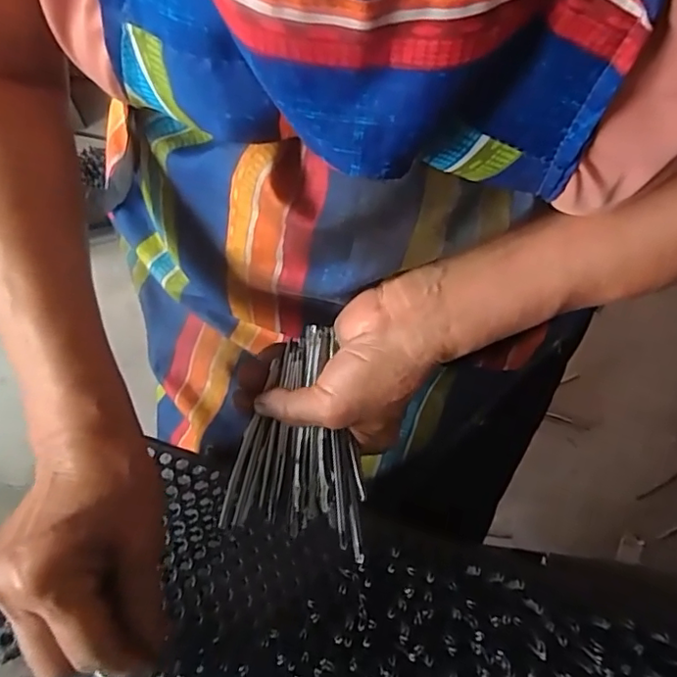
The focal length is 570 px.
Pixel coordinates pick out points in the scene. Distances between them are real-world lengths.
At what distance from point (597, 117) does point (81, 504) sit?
26.5 centimetres

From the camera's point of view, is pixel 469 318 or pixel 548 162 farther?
pixel 469 318

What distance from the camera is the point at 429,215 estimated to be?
284 mm

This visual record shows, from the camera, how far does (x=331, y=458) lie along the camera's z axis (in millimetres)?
323

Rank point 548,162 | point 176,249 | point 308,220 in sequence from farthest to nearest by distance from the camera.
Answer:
1. point 176,249
2. point 308,220
3. point 548,162

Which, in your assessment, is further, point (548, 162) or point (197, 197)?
point (197, 197)

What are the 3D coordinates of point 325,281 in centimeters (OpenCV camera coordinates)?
(-0.7, -3.3, 32.8)

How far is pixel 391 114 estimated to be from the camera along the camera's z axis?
7.38 inches

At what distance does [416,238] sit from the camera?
0.964 feet

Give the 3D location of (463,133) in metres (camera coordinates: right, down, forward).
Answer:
(0.048, -0.079, 0.221)

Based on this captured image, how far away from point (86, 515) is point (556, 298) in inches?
9.90

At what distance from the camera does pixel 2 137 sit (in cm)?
29.7

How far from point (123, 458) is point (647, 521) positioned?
90.0cm

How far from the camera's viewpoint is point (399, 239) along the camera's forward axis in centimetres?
29.6

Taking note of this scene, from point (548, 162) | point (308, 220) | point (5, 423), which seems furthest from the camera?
point (5, 423)

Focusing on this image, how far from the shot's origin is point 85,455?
0.273 m

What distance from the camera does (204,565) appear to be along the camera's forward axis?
34.2cm

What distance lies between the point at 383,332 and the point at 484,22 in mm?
167

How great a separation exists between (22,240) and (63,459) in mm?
115

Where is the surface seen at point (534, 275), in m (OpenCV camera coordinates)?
(0.102, -0.033, 0.298)

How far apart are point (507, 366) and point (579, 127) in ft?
0.719

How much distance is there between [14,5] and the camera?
27.5 centimetres

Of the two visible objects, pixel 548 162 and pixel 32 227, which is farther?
pixel 32 227
